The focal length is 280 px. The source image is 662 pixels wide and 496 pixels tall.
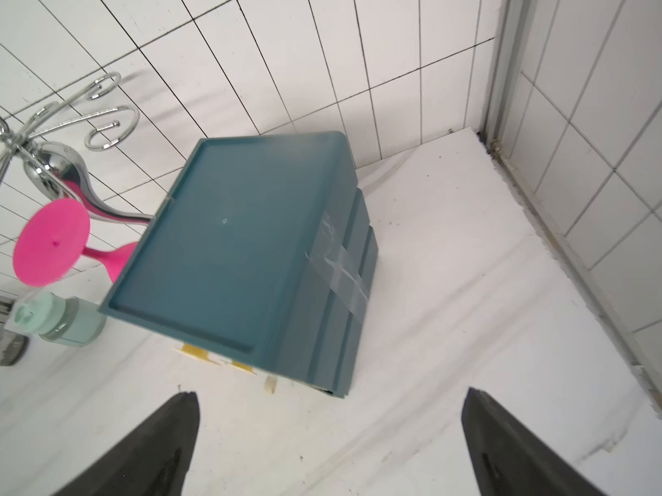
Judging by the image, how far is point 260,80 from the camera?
395 mm

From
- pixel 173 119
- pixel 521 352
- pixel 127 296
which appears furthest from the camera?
pixel 173 119

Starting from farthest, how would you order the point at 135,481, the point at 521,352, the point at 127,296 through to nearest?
1. the point at 521,352
2. the point at 127,296
3. the point at 135,481

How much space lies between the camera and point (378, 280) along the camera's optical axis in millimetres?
425

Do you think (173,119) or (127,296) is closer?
(127,296)

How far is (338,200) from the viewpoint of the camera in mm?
261

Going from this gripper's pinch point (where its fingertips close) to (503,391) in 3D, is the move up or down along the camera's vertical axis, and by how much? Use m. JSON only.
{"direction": "down", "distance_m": 0.102}

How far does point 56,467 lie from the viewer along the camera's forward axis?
442mm

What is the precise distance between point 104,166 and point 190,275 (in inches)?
14.92

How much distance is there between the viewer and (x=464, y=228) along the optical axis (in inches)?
16.62

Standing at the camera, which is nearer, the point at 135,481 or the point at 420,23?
the point at 135,481

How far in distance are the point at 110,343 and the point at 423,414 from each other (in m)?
0.57

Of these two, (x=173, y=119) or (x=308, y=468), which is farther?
(x=173, y=119)

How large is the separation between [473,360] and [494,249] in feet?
0.49

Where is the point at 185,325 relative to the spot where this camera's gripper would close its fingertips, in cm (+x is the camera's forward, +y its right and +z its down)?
(12.2, -11.5, 0.5)

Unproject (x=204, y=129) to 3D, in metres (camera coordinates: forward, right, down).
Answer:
(0.446, -0.204, -0.177)

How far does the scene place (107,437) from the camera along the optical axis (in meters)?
0.44

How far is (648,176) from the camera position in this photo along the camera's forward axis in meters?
0.26

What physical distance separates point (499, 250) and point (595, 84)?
0.20 metres

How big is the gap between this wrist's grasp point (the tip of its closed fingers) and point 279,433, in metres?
0.33

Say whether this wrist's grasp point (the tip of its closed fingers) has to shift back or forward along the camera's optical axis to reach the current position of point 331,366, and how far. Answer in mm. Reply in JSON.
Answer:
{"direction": "forward", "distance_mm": 186}

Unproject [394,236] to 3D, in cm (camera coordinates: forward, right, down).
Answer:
(45.2, 10.3, -1.7)

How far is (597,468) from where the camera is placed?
268 millimetres

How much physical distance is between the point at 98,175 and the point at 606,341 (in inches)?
30.01

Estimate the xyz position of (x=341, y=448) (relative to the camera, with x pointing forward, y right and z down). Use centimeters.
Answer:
(33.9, 1.2, 22.8)

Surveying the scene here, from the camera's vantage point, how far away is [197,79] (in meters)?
0.39

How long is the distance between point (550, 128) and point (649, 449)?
0.34 meters
